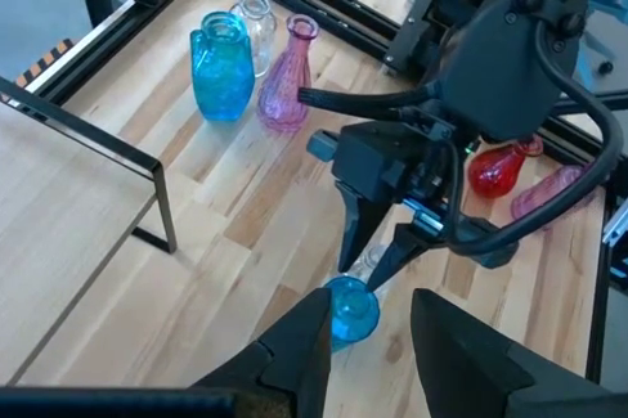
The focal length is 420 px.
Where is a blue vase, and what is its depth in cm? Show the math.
Location: (221, 46)
Edges: (191, 67), (252, 65)
Apparent span = √((252 - 191)² + (67 - 65)²) = 61 px
Physical span ≈ 6.5 cm
Depth = focal length · physical span / apparent span = 420 · 6.5 / 61 = 44.8 cm
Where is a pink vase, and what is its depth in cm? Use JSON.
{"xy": [281, 113], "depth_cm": 52.6}
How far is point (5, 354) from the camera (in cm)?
25.4
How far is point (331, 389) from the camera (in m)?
0.44
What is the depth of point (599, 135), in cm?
72.4
